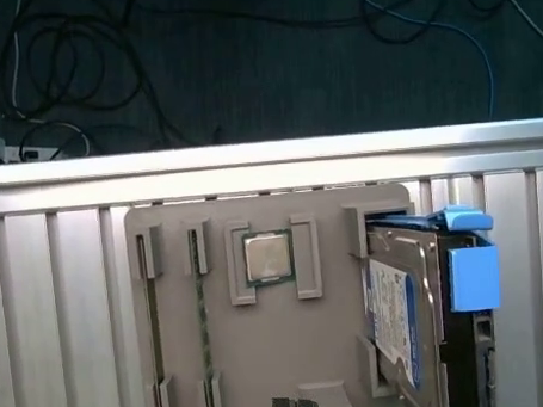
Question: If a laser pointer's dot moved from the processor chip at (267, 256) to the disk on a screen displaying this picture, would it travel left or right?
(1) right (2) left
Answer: (1)

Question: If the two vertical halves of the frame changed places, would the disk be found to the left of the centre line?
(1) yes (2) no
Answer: (1)

